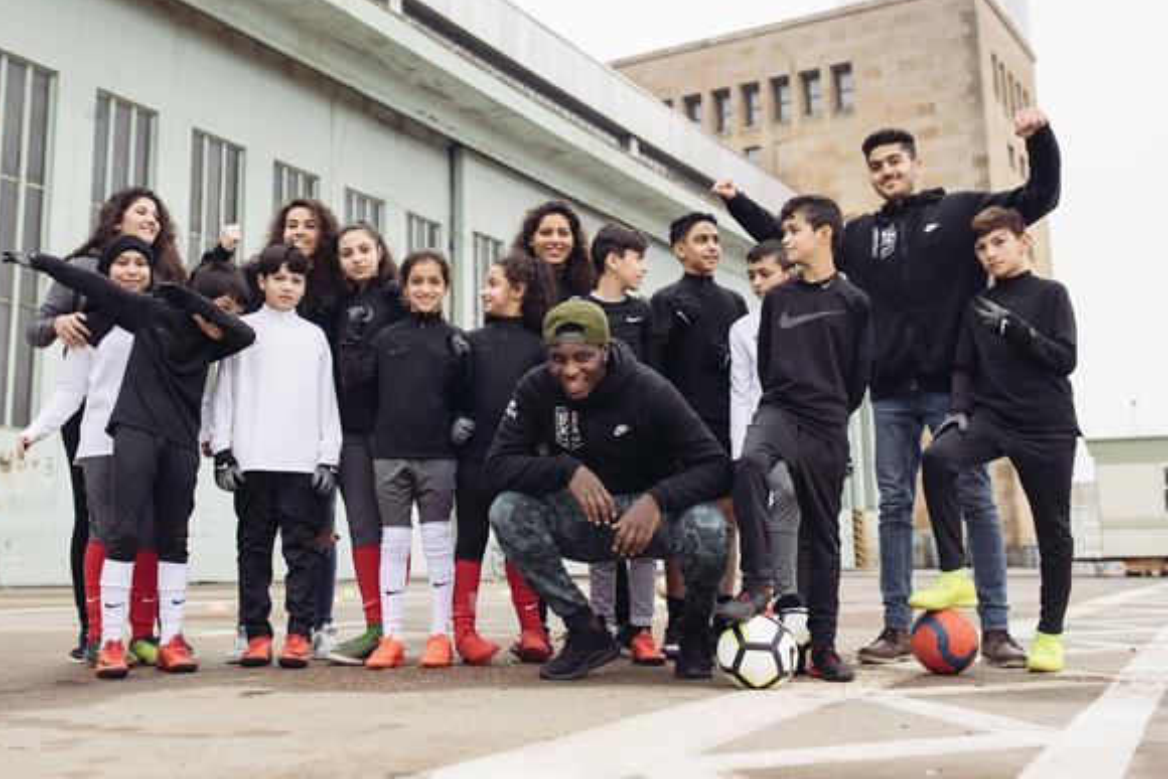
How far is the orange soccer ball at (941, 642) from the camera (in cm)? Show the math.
Edge pixels: (910, 641), (980, 641)
True size ≈ 25.1 cm
Size in the image = 980 - 910 = 70 px
Focal length ≈ 1310 px
Depth = focal length * true size / size in the image = 1310 * 25.1 / 70 = 469.7 cm
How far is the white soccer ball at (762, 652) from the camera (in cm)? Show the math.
Edge pixels: (715, 653), (799, 653)
True size ≈ 27.1 cm
Size in the image = 799 - 715 = 84 px
Depth = focal length * true size / size in the image = 1310 * 27.1 / 84 = 422.6 cm
